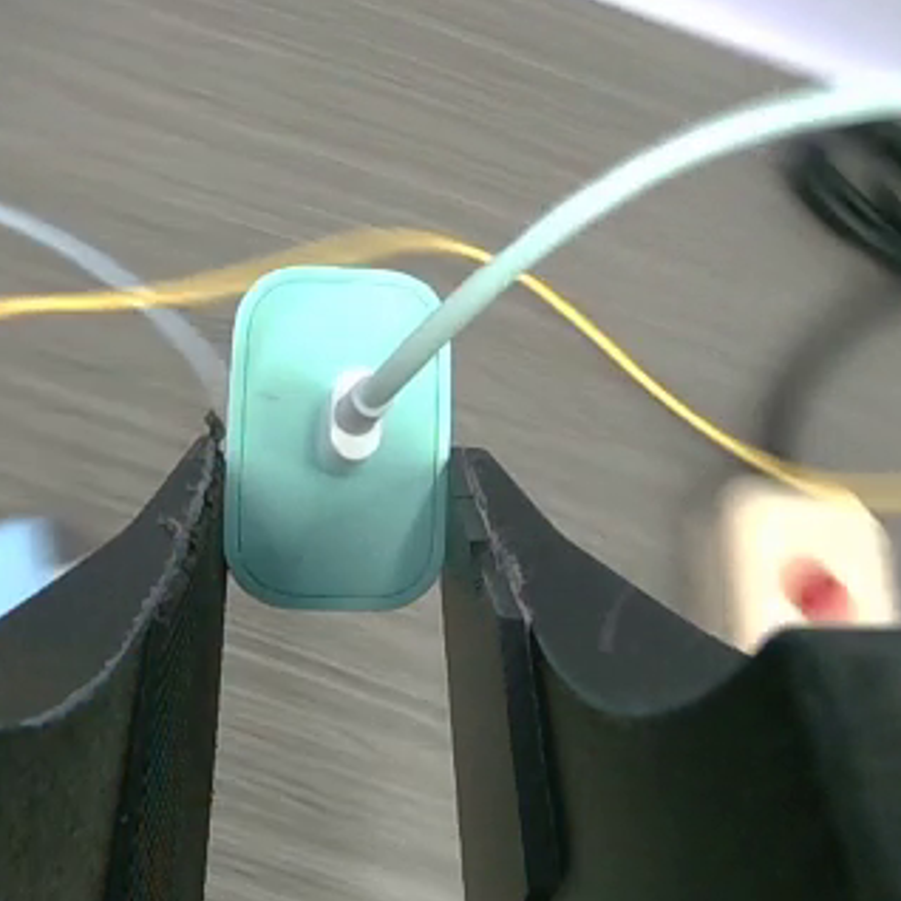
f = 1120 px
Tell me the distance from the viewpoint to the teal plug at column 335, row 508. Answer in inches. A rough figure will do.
Roughly 5 inches.
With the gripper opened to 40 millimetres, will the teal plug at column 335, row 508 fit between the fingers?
yes
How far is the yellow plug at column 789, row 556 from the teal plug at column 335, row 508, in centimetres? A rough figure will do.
Just about 22 centimetres.
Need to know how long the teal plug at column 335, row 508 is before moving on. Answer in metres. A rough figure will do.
I'd put the teal plug at column 335, row 508 at 0.04 metres.
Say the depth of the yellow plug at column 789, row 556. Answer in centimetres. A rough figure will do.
The depth is 31 centimetres.
